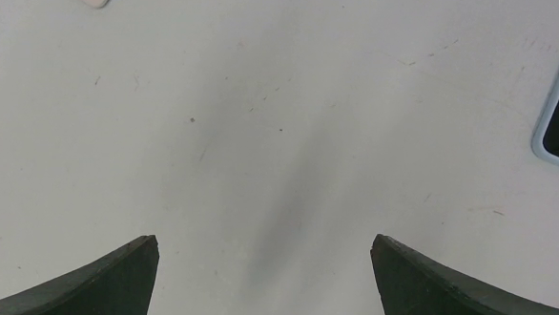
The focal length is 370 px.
- sideways move to the phone: Right by 24.9 centimeters
- forward gap from the jaw tips along the gripper's pointing direction to the phone: 16.1 centimeters
